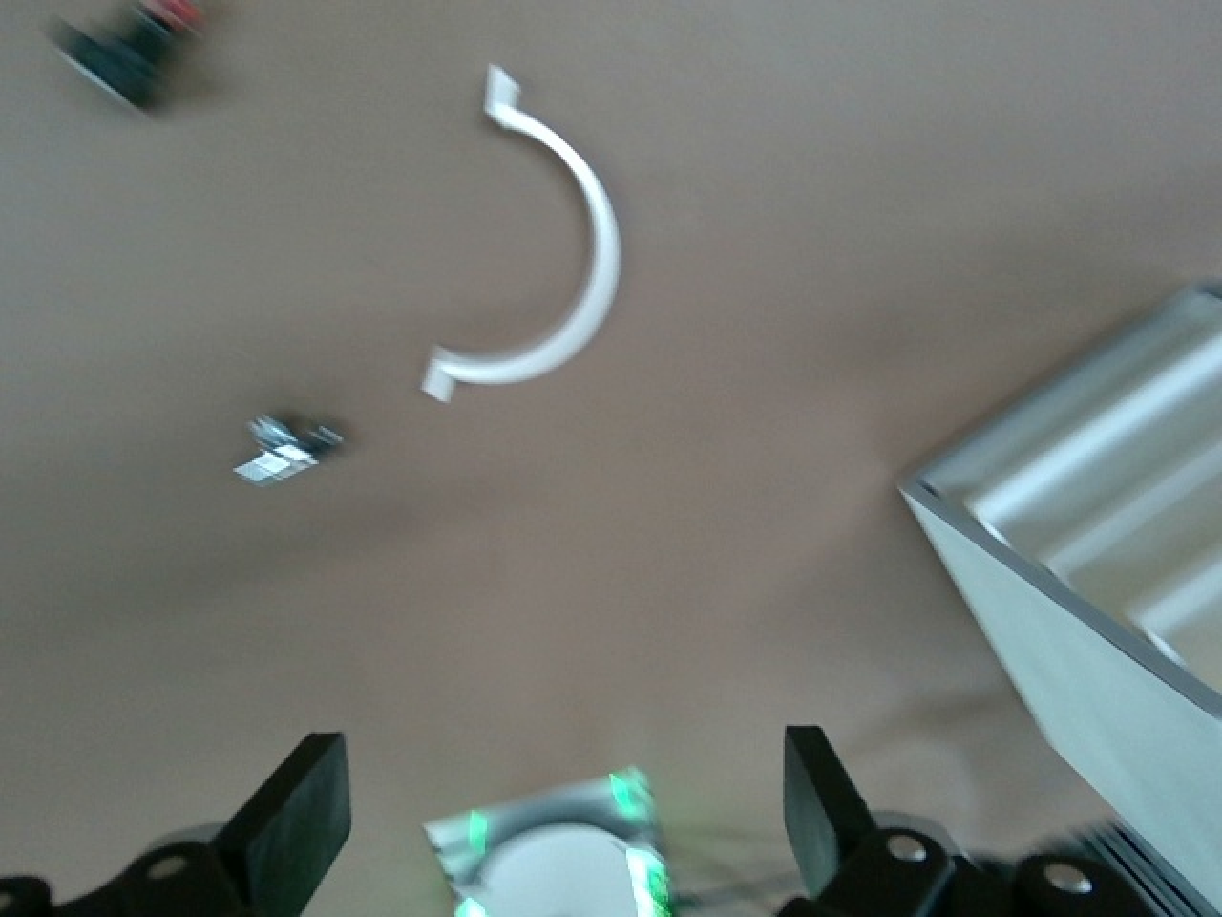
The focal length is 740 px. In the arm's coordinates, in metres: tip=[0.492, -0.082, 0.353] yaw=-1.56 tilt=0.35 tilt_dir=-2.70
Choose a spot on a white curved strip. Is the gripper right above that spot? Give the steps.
White curved strip: pixel (520, 363)
Going straight down, the gripper lands at: (520, 359)
Error right in the image ≈ 0.000 m
Error up in the image ≈ -0.003 m
Image right, in the arm's axes = (cos(yaw), sin(yaw)) = (cos(-1.56), sin(-1.56)) = (0.011, -1.000)
Image up, in the arm's axes = (-sin(yaw), cos(yaw)) = (1.000, 0.011)
Move = error right × image right + error up × image up = 0.000 × (0.011, -1.000) + (-0.003) × (1.000, 0.011) = (-0.003, 0.000) m
New position = tip + move = (0.492, -0.082) + (-0.003, 0.000) = (0.489, -0.082) m
Length of the move = √((-0.003)² + 0.000²) = 0.003 m
Lined up (within 0.02 m)? 0.003 < 0.02, so yes
